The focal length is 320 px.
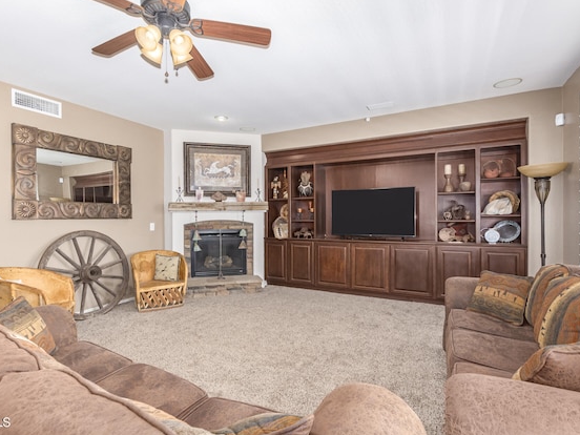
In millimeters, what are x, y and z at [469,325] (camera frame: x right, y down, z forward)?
(1176, 711, 2166)

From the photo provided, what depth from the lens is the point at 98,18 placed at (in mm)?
2238

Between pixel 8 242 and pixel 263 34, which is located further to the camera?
pixel 8 242

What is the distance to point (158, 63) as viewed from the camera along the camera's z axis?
2.09 metres

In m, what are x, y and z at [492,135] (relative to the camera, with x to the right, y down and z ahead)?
(2.56, -1.05, 4.20)

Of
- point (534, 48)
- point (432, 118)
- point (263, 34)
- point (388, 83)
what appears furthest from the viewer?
point (432, 118)

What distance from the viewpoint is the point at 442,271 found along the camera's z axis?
4.38 meters

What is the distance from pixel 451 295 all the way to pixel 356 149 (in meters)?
2.88

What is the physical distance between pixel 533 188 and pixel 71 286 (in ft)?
17.1

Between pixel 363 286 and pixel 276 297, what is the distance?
131 centimetres

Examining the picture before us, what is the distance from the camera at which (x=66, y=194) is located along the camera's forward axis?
3.78 meters

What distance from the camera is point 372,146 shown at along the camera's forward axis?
4865 mm

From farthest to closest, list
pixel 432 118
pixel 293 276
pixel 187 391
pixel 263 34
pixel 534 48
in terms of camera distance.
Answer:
1. pixel 293 276
2. pixel 432 118
3. pixel 534 48
4. pixel 263 34
5. pixel 187 391

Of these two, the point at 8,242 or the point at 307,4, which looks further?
the point at 8,242

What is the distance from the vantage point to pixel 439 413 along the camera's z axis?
6.27 feet

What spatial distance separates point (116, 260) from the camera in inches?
170

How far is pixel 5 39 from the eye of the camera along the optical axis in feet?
8.04

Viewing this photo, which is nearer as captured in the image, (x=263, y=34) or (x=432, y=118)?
(x=263, y=34)

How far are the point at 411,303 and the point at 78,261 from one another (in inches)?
174

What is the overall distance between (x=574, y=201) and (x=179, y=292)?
459cm

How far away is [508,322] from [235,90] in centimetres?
332

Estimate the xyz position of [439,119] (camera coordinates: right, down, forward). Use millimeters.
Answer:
(1970, -1299, 4327)

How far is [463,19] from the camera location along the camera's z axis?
241cm
